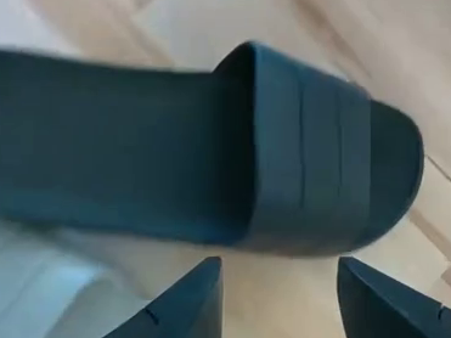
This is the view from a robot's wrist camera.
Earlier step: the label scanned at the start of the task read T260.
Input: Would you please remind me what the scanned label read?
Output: It read T260.
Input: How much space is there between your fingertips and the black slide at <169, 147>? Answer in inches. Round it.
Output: 5 inches
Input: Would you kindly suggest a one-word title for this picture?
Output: Footwear
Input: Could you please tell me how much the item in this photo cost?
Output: Sorry, the photo can't show that.
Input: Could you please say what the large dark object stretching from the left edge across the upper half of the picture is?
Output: It is a dark slide sandal with a wide strap.
